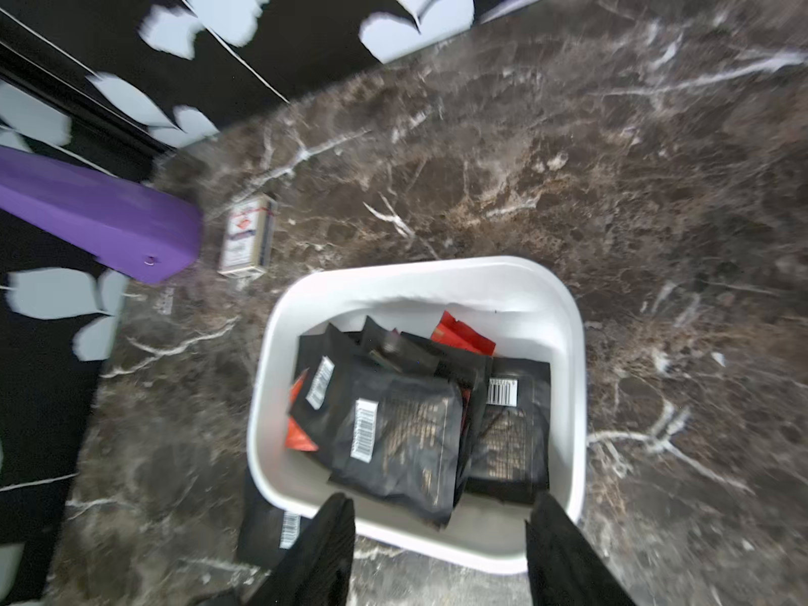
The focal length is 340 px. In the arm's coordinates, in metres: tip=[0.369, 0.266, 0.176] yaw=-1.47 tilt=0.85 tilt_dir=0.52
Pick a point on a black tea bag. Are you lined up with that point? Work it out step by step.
Black tea bag: pixel (509, 457)
Going straight down, the gripper lands at: (529, 455)
Offset right in the picture ≈ -0.013 m
Offset up in the picture ≈ -0.003 m
Picture right, in the arm's axes = (cos(yaw), sin(yaw)) = (cos(-1.47), sin(-1.47)) = (0.101, -0.995)
Picture up, in the arm's axes = (-sin(yaw), cos(yaw)) = (0.995, 0.101)
Move = offset right × picture right + offset up × picture up = -0.013 × (0.101, -0.995) + (-0.003) × (0.995, 0.101) = (-0.004, 0.013) m
Goal = tip + move = (0.369, 0.266) + (-0.004, 0.013) = (0.365, 0.279) m
Length of the move = √((-0.004)² + 0.013²) = 0.014 m
Lined up (within 0.02 m)? 0.014 < 0.02, so yes
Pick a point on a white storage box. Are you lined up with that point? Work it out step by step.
White storage box: pixel (506, 295)
Going straight down, the gripper lands at: (529, 455)
Offset right in the picture ≈ -0.008 m
Offset up in the picture ≈ 0.102 m
Picture right, in the arm's axes = (cos(yaw), sin(yaw)) = (cos(-1.47), sin(-1.47)) = (0.101, -0.995)
Picture up, in the arm's axes = (-sin(yaw), cos(yaw)) = (0.995, 0.101)
Move = offset right × picture right + offset up × picture up = -0.008 × (0.101, -0.995) + 0.102 × (0.995, 0.101) = (0.101, 0.018) m
Goal = tip + move = (0.369, 0.266) + (0.101, 0.018) = (0.470, 0.284) m
Length of the move = √(0.101² + 0.018²) = 0.103 m
Lined up (within 0.02 m)? 0.103 ≥ 0.02, so no
